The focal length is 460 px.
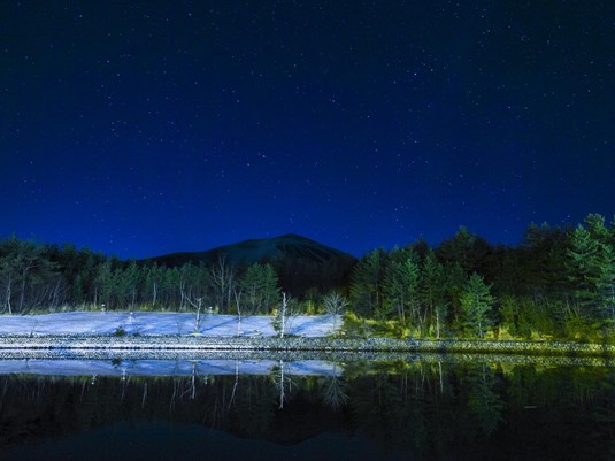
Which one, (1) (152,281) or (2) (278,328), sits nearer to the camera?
(2) (278,328)

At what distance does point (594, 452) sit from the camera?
29.5ft

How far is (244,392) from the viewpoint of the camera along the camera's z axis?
646 inches

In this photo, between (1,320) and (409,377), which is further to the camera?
(1,320)

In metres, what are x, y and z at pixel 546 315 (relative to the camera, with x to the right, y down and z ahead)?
(22.90, 8.16, 44.28)

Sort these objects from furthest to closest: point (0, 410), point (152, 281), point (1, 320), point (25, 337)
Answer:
point (152, 281)
point (1, 320)
point (25, 337)
point (0, 410)

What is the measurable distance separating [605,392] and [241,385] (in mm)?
13415

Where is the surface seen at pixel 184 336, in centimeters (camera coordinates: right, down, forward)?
(-1114, 960, 4204)

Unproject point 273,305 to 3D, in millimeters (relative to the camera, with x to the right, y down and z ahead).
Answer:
(-4956, 10782, 66766)

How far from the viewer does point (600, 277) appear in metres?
39.3

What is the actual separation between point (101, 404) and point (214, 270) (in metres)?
62.8

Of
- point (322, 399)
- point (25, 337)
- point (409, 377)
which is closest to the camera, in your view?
point (322, 399)

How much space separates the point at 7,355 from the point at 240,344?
17744mm

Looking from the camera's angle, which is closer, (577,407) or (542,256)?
(577,407)

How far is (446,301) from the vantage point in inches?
1943

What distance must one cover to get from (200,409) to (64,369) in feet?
45.8

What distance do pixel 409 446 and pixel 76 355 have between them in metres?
30.5

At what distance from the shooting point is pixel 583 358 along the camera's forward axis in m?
34.5

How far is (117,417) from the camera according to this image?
1221cm

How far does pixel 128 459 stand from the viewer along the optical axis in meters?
8.75

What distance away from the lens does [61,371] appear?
22.5 metres

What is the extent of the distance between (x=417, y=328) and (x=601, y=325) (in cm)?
1620

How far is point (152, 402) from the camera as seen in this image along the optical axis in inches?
563
